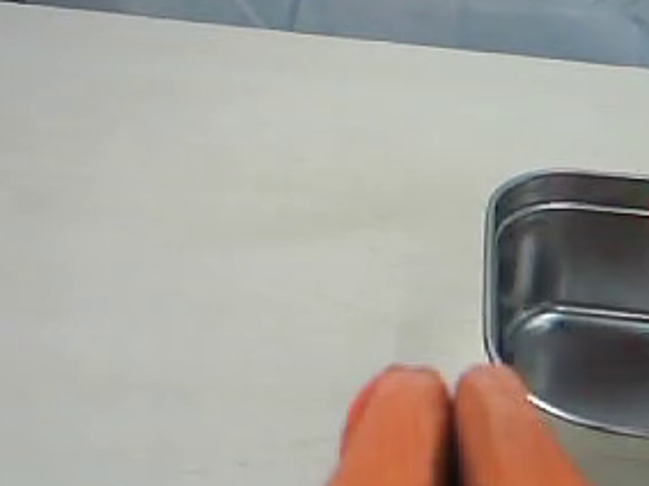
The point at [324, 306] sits 18.2 inches from the camera.
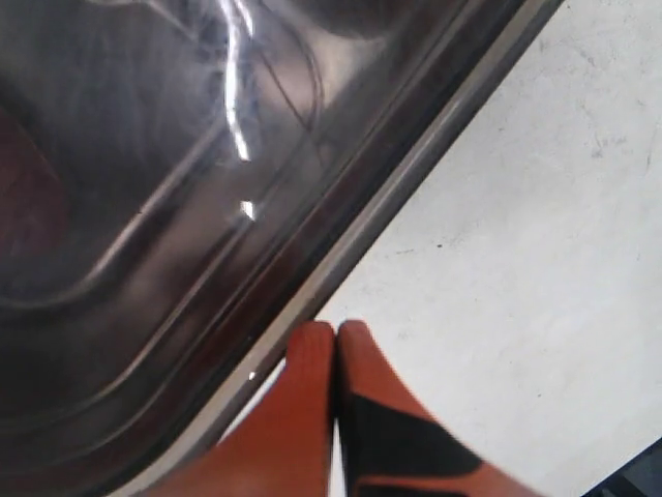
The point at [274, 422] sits 3.0 inches from the camera.
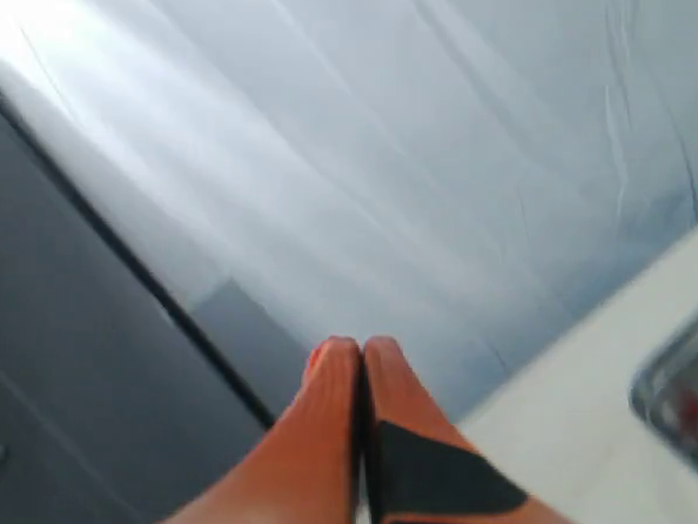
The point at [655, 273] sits 24.6 inches from the camera.
